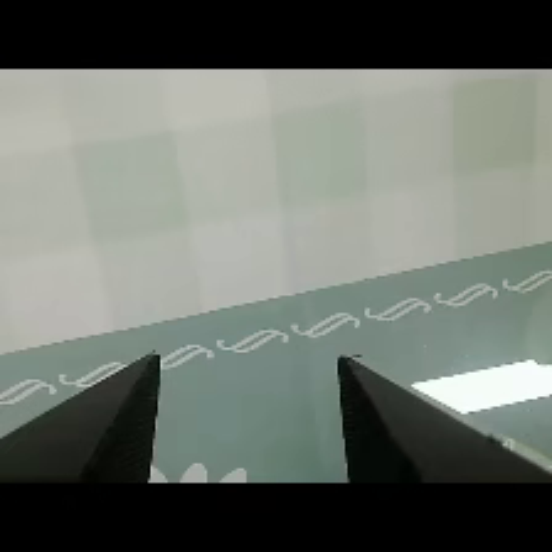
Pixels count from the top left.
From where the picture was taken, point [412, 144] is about 253 mm away.
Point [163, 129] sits 231 mm from the camera.
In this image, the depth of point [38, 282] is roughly 240 mm.
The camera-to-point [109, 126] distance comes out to 227 mm.
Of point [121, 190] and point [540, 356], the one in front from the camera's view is point [121, 190].
